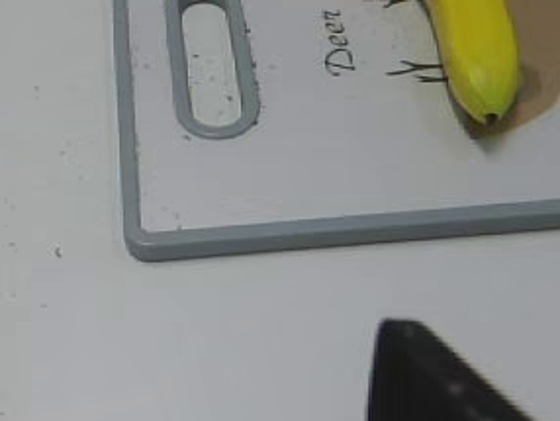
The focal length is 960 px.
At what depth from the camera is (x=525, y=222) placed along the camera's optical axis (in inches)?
16.55

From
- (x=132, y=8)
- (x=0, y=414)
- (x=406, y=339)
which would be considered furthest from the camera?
(x=132, y=8)

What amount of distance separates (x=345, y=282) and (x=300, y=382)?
48 mm

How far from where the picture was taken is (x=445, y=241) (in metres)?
0.416

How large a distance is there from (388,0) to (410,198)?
125mm

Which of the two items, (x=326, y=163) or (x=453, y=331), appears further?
(x=326, y=163)

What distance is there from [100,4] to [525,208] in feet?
0.764

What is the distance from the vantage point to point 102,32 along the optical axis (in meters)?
0.478

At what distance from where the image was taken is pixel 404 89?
45.9 cm

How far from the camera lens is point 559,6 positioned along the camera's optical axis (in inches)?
19.43

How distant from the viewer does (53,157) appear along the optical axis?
1.411 feet

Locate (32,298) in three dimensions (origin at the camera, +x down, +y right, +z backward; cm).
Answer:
(3.6, -10.1, -38.7)

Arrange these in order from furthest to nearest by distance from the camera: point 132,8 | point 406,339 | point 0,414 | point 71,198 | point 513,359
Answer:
point 132,8 → point 71,198 → point 513,359 → point 0,414 → point 406,339

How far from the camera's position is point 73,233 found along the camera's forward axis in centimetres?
40.7

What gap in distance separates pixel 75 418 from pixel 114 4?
22.5 cm

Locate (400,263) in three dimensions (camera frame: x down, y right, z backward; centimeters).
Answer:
(2.1, 4.9, -40.8)

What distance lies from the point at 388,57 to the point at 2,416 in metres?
0.245

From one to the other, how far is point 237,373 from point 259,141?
0.367ft

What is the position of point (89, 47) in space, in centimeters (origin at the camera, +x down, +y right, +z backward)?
(-8.2, -9.5, -47.2)

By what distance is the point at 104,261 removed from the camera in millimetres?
400

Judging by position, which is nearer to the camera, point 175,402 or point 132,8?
point 175,402

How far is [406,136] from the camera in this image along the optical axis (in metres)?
0.442

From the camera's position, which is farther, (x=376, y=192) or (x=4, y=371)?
(x=376, y=192)
